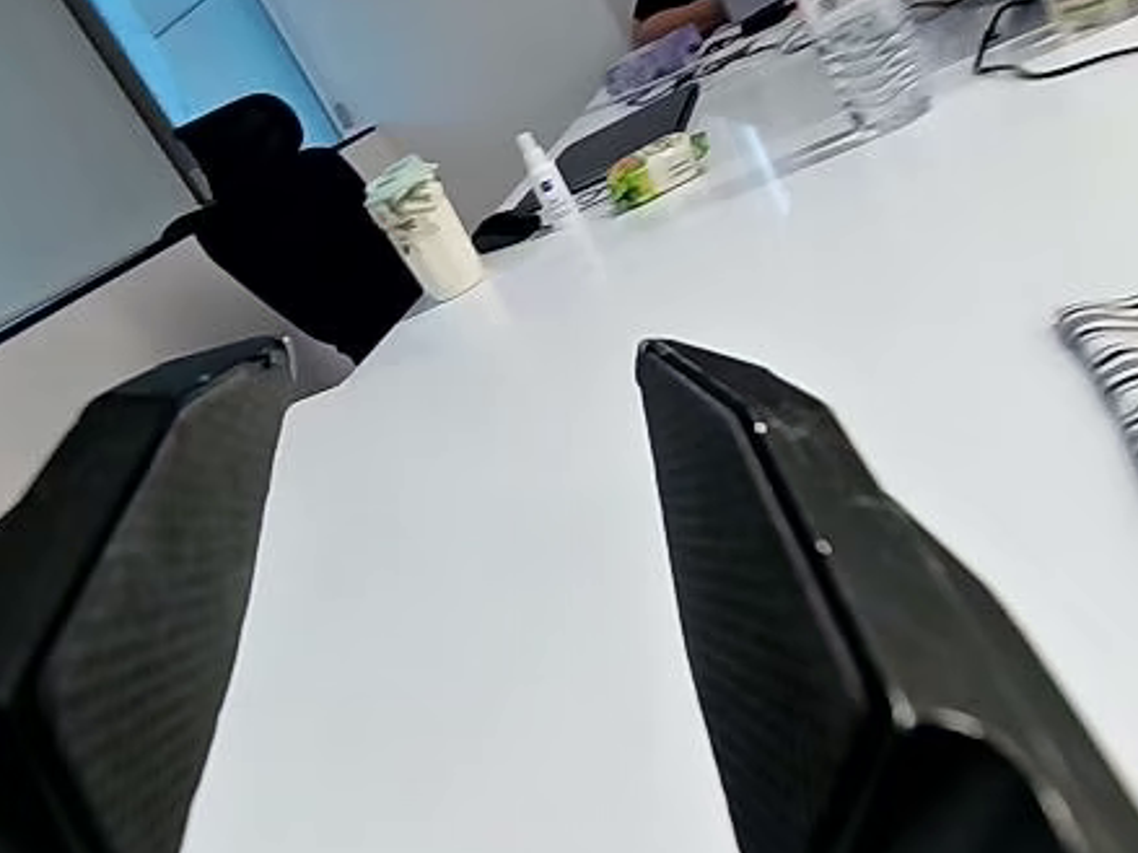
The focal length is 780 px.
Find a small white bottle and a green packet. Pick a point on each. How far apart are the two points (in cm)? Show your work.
Small white bottle: at (548, 182), depth: about 92.2 cm
Green packet: at (649, 172), depth: about 82.7 cm
Gap in the image plane: about 10.0 cm
Depth gap = 92.2 - 82.7 = 9.5 cm
Distance = sqrt(gap in the image plane^2 + depth gap^2) = sqrt(10.0^2 + 9.5^2) = 13.8 cm
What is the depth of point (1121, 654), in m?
0.21
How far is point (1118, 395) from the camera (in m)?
0.28
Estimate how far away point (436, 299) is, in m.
0.93
